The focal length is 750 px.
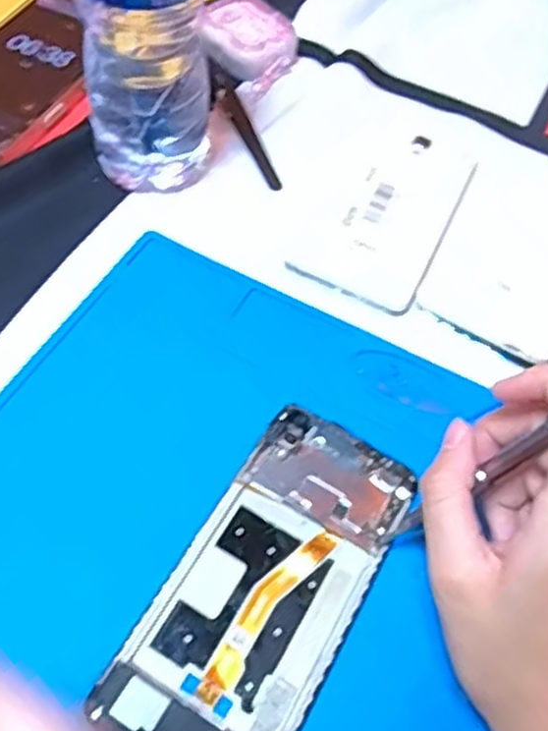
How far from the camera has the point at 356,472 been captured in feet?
1.10

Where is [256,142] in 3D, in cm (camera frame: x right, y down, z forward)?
(-1.1, -13.9, 46.0)

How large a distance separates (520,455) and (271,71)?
13.00 inches

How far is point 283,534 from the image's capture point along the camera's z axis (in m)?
0.32

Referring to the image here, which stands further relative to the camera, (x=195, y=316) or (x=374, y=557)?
(x=195, y=316)

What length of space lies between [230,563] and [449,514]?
0.317 ft

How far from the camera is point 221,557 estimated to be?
0.32m

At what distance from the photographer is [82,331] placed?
370mm

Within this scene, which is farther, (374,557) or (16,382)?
(16,382)

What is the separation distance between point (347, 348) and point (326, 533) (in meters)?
0.10

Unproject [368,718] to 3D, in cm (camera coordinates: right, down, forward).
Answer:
(3.5, 13.0, 29.0)

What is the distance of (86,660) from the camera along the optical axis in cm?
29.3

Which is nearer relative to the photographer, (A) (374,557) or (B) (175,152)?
(A) (374,557)

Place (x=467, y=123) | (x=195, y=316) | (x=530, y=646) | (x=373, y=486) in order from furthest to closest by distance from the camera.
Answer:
1. (x=467, y=123)
2. (x=195, y=316)
3. (x=373, y=486)
4. (x=530, y=646)

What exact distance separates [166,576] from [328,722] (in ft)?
0.27

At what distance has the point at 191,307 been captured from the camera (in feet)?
1.27

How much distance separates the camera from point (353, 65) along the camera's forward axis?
510mm

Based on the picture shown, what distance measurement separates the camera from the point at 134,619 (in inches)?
11.74

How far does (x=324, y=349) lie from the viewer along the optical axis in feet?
1.24

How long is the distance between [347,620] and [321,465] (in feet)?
0.21

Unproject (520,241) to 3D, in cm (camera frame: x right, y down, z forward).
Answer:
(14.0, -7.1, 41.9)

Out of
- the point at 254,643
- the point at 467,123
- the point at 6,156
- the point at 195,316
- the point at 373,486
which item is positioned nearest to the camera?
the point at 254,643

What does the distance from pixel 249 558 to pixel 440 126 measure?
30.3 centimetres
